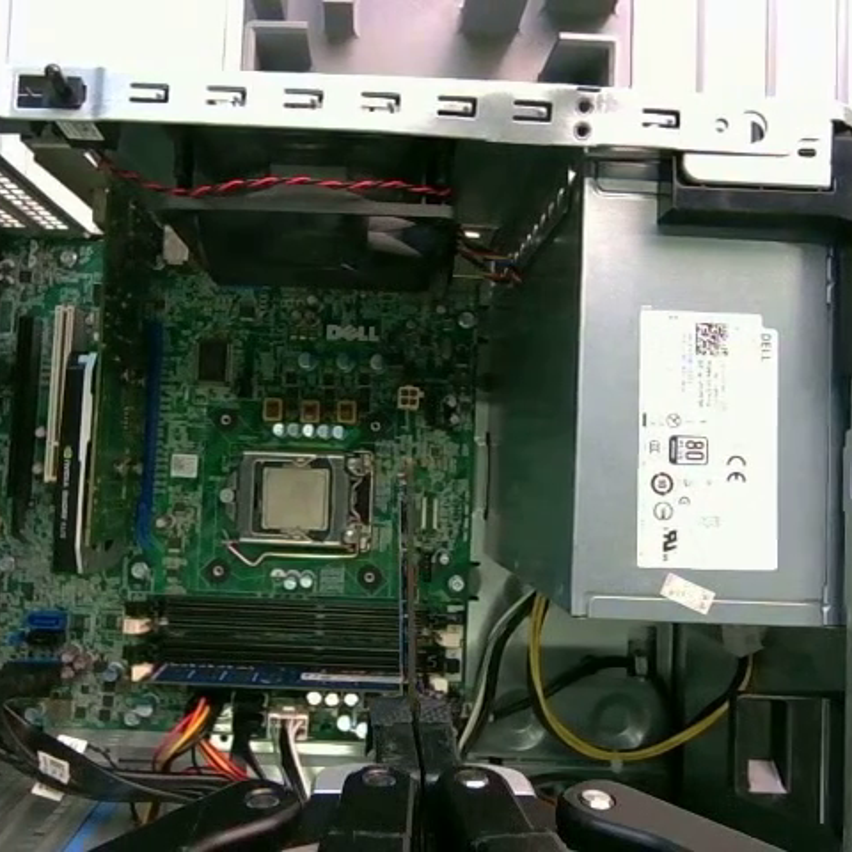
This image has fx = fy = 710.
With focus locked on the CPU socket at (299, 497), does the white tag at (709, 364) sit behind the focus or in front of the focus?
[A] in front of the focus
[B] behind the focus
[A]
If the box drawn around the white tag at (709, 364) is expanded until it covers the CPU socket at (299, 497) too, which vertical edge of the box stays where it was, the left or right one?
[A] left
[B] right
[B]
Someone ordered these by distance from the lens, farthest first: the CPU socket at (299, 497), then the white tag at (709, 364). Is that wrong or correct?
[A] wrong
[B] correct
[B]
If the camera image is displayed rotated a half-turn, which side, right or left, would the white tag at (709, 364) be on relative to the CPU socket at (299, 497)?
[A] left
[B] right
[A]
